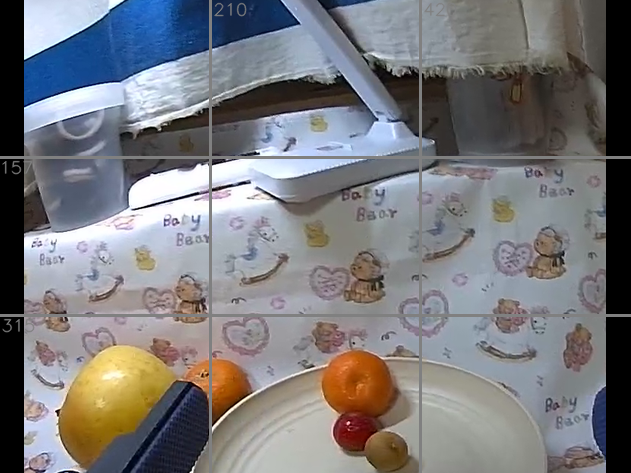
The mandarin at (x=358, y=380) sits 0.282 m from the camera.
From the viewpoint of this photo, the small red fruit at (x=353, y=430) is 0.259 m away.
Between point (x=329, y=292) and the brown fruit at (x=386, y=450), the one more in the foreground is the brown fruit at (x=386, y=450).
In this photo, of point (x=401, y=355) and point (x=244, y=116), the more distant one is point (x=244, y=116).
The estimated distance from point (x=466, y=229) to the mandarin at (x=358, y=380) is 0.129 m.
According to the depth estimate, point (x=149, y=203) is 0.368 m from the camera.
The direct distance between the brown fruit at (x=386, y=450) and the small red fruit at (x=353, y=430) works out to 0.030 m.
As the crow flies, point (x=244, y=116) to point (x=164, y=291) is 0.182 m.
